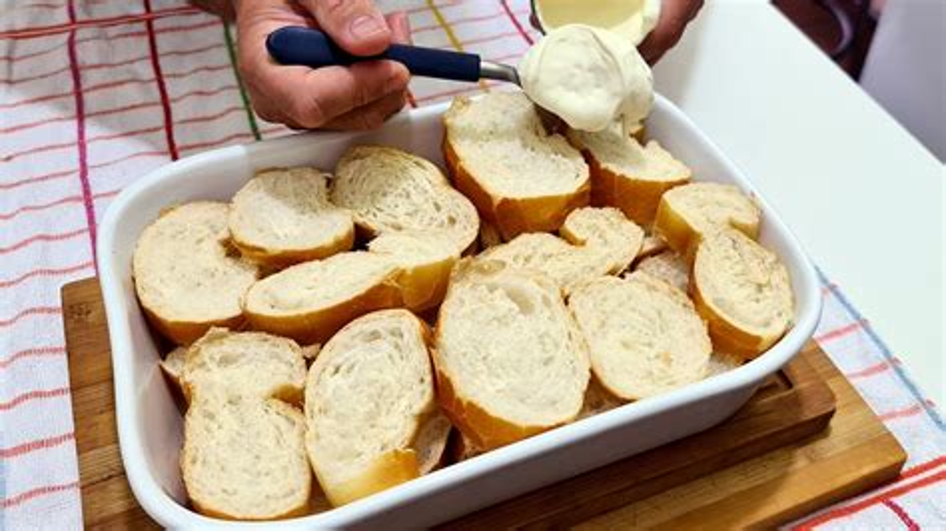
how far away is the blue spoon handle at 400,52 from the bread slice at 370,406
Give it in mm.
161 mm
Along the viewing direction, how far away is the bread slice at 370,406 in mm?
541 mm
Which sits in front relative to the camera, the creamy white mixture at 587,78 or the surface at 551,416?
the surface at 551,416
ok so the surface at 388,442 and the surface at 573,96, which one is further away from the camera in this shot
the surface at 573,96
